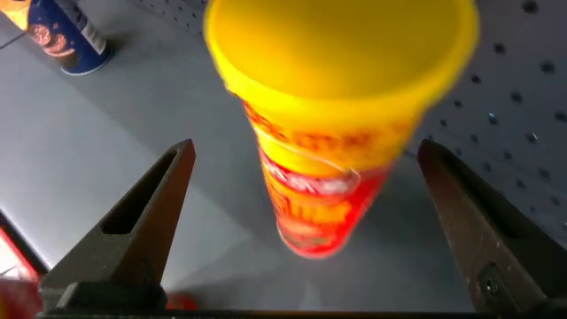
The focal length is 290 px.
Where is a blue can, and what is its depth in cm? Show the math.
Position in the image: (62, 30)
Edges: (44, 51), (86, 17)
Span in pixels = √((86 − 44)² + (51 − 17)²) = 54 px
True span ≈ 6.1 cm
Depth = focal length × true span / span in pixels = 290 × 6.1 / 54 = 32.8 cm
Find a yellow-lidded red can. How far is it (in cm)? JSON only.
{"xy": [337, 67], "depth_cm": 7.0}
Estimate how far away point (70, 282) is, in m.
0.06
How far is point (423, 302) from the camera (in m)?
0.23
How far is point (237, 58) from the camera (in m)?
0.07
